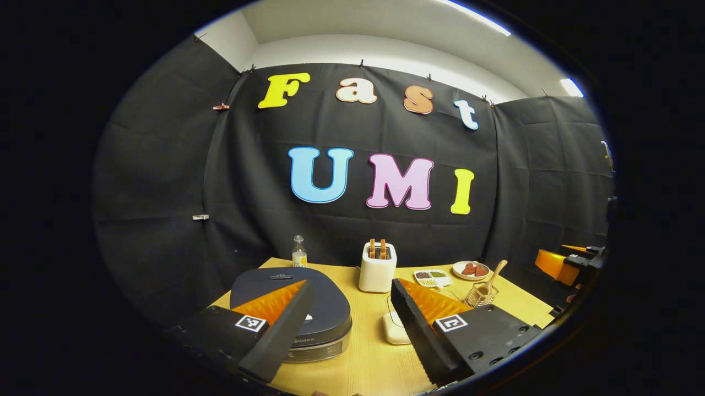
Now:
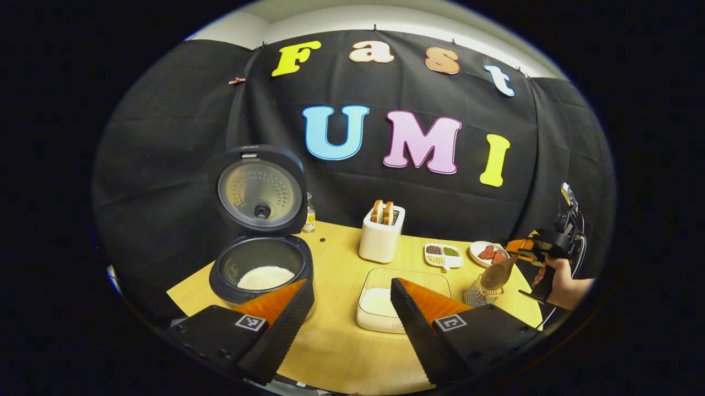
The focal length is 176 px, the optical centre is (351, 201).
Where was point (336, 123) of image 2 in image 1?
[322, 166]
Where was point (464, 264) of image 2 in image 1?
[453, 281]
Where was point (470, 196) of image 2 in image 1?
[443, 226]
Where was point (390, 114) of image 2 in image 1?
[372, 157]
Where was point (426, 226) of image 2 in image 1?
[408, 257]
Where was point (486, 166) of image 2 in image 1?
[455, 198]
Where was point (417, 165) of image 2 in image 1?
[397, 204]
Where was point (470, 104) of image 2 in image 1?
[440, 143]
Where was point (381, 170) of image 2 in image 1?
[364, 211]
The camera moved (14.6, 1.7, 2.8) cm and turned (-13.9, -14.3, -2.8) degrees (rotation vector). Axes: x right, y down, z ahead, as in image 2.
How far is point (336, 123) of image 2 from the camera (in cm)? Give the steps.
In image 1: (322, 166)
Lens distortion: too large to triangulate
Depth ≈ 76.7 cm
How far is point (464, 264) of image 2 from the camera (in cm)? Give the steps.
In image 1: (453, 281)
Lens distortion: too large to triangulate
Depth ≈ 54.4 cm
